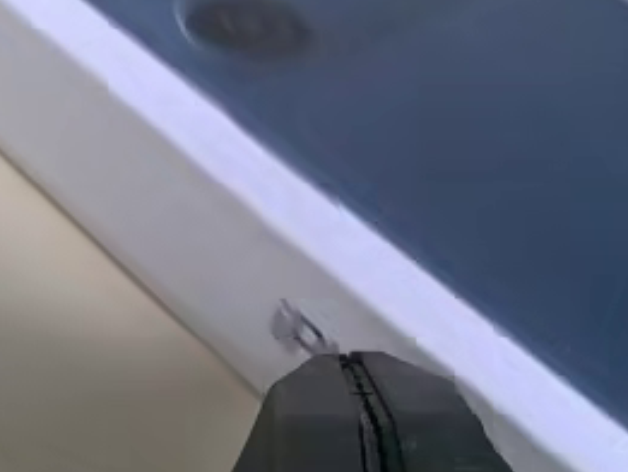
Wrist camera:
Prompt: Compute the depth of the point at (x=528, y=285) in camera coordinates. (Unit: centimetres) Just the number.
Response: 10.4

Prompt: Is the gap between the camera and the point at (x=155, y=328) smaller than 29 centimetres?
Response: yes

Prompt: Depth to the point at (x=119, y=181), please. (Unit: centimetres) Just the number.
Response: 12.1

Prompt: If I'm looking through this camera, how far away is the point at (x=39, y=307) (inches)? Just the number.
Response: 4.8

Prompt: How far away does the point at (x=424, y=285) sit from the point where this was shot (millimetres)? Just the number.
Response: 101

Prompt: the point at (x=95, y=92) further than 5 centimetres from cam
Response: yes

